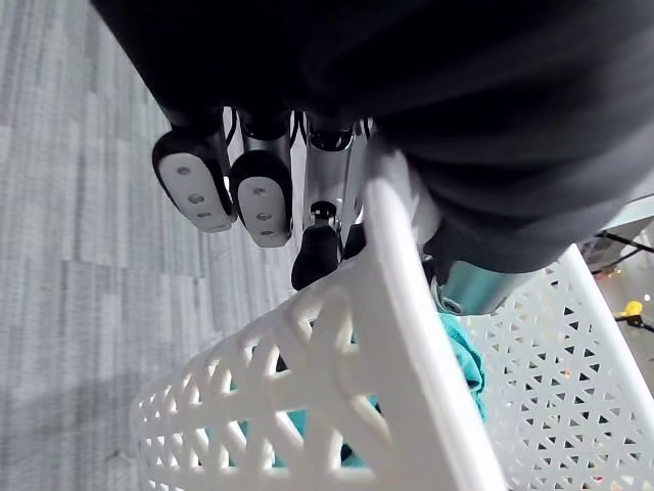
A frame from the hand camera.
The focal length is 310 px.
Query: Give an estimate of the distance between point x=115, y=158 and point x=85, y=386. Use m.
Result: Just about 0.46m.
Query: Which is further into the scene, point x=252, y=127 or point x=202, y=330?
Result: It would be point x=202, y=330.
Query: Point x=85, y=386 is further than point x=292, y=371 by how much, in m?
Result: The gap is 0.44m.
